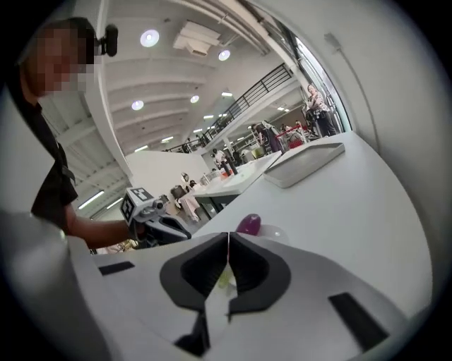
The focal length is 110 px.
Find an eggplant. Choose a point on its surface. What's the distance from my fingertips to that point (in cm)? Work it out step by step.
Where the fingertips would meet: at (221, 230), depth ~ 10.7 cm
Eggplant: at (248, 224), depth ~ 22.7 cm
Ahead = object depth - fingertip depth = 22.7 - 10.7 = 12.0 cm
Right of the fingertips ~ 5.4 cm
Down from the fingertips ~ 4.5 cm
Total distance = sqrt(ahead**2 + right**2 + down**2) = sqrt(12.0**2 + 5.4**2 + 4.5**2) = 13.9 cm
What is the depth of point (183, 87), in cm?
374.7
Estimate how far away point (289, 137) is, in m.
1.691
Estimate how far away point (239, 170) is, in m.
1.139
